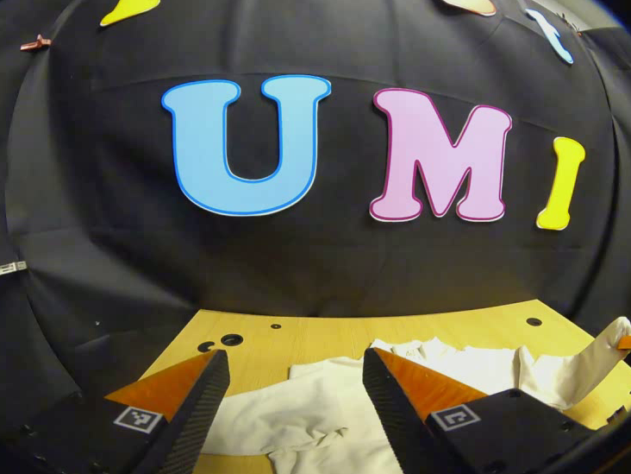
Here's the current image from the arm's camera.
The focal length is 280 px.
<question>Give the depth of pixel column 414, row 97 relative to the camera.
[1] 247mm
[2] 472mm</question>
<answer>[2] 472mm</answer>
<question>Which object has the greater depth, pixel column 253, row 274 or pixel column 259, row 376?
[1] pixel column 253, row 274
[2] pixel column 259, row 376</question>
<answer>[1] pixel column 253, row 274</answer>
<question>Could you estimate how far the wooden table @ column 296, row 337 is from the camera?
[1] 324mm
[2] 618mm</question>
<answer>[2] 618mm</answer>
<question>is the camera less than 1000mm away from pixel column 481, row 197
[1] No
[2] Yes</question>
<answer>[2] Yes</answer>
<question>Which is closest to the camera between pixel column 499, row 123 and pixel column 529, row 209?
[1] pixel column 499, row 123
[2] pixel column 529, row 209</question>
<answer>[1] pixel column 499, row 123</answer>
<question>Where along the depth axis is pixel column 182, row 353, counting from the camera?
[1] 506mm
[2] 238mm
[3] 1076mm</question>
<answer>[1] 506mm</answer>
<question>Distance of the wooden table @ column 296, row 337 relative to pixel column 481, row 197?
[1] 573mm
[2] 277mm
[3] 1185mm
[4] 134mm</question>
<answer>[1] 573mm</answer>
